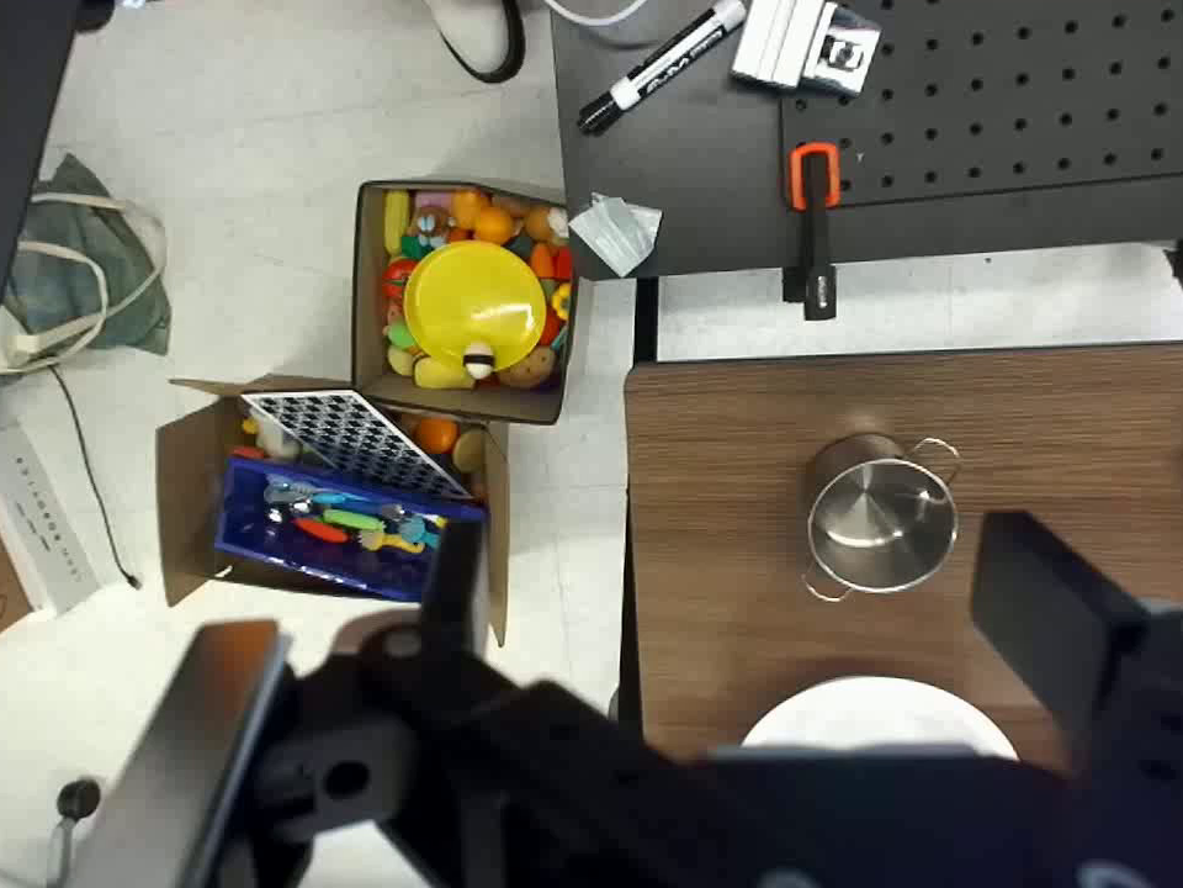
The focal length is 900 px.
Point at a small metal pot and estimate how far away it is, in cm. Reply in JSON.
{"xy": [878, 501], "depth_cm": 67.0}
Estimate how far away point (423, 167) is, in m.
1.516
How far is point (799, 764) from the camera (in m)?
0.096
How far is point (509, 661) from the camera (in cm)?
175.0
